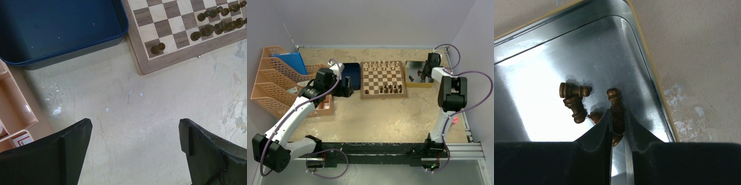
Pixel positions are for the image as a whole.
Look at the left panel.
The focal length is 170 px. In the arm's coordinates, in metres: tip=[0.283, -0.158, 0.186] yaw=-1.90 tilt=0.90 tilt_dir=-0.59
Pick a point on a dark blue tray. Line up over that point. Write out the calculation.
Dark blue tray: pixel (49, 30)
Where the gripper would land: (113, 109)
Gap right in the image ≈ -0.108 m
Gap up in the image ≈ 0.133 m
Image right, in the arm's axes = (cos(yaw), sin(yaw)) = (cos(-1.90), sin(-1.90)) = (-0.323, -0.946)
Image up, in the arm's axes = (-sin(yaw), cos(yaw)) = (0.946, -0.323)
Move = gap right × image right + gap up × image up = -0.108 × (-0.323, -0.946) + 0.133 × (0.946, -0.323) = (0.161, 0.059) m
Target = tip + move = (0.283, -0.158) + (0.161, 0.059) = (0.444, -0.099) m
Length of the move = √(0.161² + 0.059²) = 0.171 m
Lined up before moving (within 0.02 m)? 0.171 ≥ 0.02, so no
